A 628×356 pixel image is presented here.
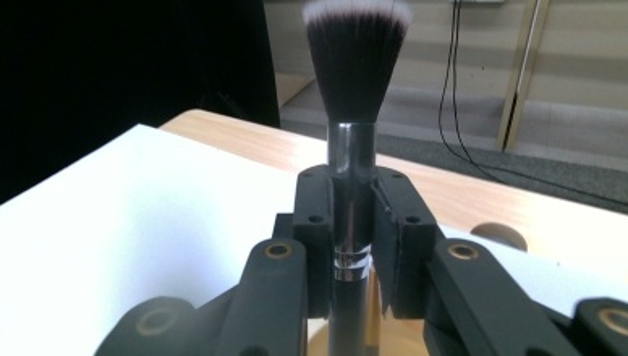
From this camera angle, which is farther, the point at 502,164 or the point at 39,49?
the point at 502,164

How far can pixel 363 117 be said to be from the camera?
79mm

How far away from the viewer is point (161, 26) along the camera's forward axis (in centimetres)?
129.3

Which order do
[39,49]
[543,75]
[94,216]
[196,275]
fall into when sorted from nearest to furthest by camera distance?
[196,275] → [94,216] → [39,49] → [543,75]

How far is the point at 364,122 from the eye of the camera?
79mm

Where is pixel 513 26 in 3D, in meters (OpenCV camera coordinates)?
(0.667, -0.505, 1.152)

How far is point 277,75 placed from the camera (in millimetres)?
1946

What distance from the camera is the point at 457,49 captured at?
1.28 meters

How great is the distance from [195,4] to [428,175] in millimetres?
1238

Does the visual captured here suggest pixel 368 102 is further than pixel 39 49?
No

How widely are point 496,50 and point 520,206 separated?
1076 mm

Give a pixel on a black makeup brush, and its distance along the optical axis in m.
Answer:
(352, 102), 0.078 m

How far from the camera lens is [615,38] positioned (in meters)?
1.04

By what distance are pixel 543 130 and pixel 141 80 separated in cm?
154.8

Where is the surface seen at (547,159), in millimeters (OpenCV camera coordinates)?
(959, -76, 1419)

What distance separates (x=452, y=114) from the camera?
57.93 inches

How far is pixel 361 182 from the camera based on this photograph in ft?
0.28

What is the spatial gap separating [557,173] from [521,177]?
130mm
